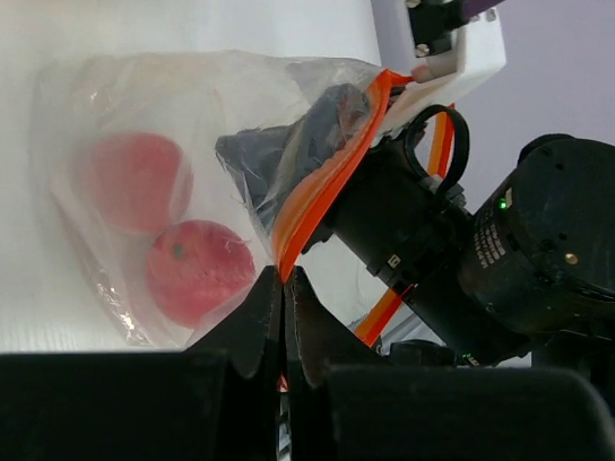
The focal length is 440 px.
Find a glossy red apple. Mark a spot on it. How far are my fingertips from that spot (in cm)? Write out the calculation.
Where the fingertips would meet: pixel (283, 278), depth ≈ 14.9 cm
Glossy red apple: pixel (137, 180), depth ≈ 33.0 cm
Ahead = object depth - fingertip depth = 33.0 - 14.9 = 18.1 cm
Right of the fingertips ≈ -10.8 cm
Down from the fingertips ≈ -5.0 cm
Total distance = sqrt(ahead^2 + right^2 + down^2) = sqrt(18.1^2 + (-10.8)^2 + (-5.0)^2) = 21.7 cm
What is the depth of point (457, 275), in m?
0.194
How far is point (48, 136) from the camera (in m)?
0.302
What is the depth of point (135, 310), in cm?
32.3
